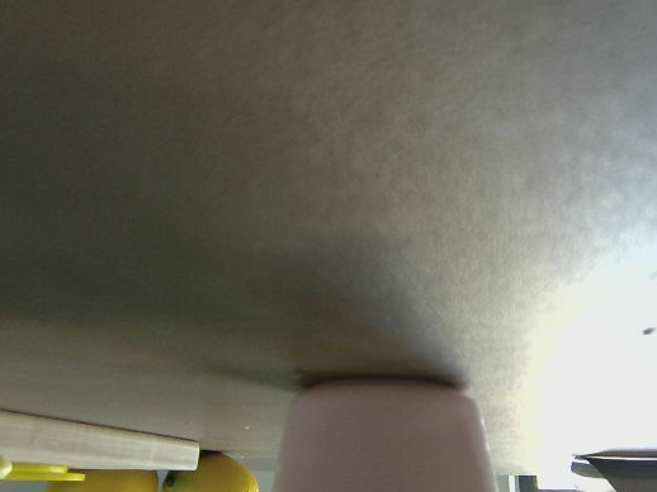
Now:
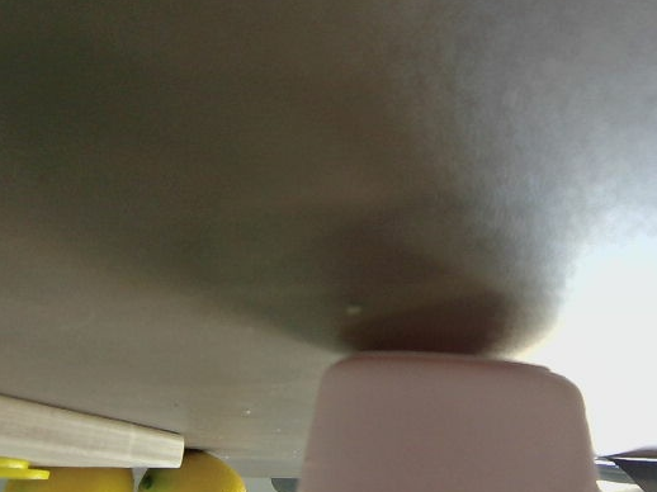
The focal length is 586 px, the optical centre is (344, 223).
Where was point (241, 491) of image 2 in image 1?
[254, 487]
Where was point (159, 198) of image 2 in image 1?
[151, 328]
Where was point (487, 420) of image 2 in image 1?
[387, 453]
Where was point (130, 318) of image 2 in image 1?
[141, 376]
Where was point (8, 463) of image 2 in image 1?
[51, 468]
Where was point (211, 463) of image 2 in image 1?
[226, 463]
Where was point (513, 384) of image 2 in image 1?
[407, 427]
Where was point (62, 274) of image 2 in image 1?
[93, 357]
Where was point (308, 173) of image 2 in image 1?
[237, 319]
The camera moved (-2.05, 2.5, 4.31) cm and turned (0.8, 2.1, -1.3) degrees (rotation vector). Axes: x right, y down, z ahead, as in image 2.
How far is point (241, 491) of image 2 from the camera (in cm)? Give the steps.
In image 1: (254, 487)
Lens distortion: small
Corrected for the turn = (254, 487) rotated by (-0.8, -2.1, 1.3) degrees = (225, 496)
Shift in x = 225 - 241 = -16 px
Pixels from centre = 225 - 344 = -119 px
Depth = (focal length * move right - pixels from centre * move ahead) / shift = (586 * (-2.05) - (-119) * 4.31) / (-16) = (-1201.3 - (-512.89)) / (-16) = -688.41 / (-16) = 43.0 cm
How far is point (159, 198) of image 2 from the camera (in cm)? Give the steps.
In image 1: (151, 328)
Lens distortion: small
Corrected for the turn = (151, 328) rotated by (-0.8, -2.1, 1.3) degrees = (124, 333)
Shift in y = 333 - 198 = 135 px
Pixels from centre = 333 - 223 = 110 px
Depth = (focal length * move down - pixels from centre * move ahead) / shift = (586 * 2.5 - 110 * 4.31) / 135 = (1465 - 474.1) / 135 = 990.9 / 135 = 7.3 cm
